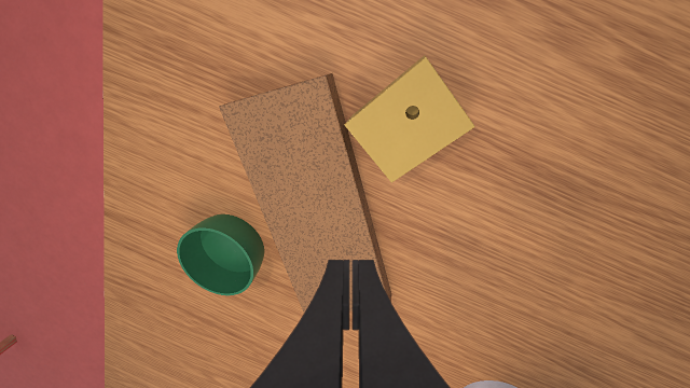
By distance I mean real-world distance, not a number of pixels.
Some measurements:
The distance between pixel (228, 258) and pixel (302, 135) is 204mm.
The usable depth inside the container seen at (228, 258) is 35mm.
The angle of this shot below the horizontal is 62°.
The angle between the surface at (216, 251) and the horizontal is 0°.
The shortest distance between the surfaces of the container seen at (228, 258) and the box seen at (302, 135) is 28mm.
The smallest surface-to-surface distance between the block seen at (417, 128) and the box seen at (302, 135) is 7mm.
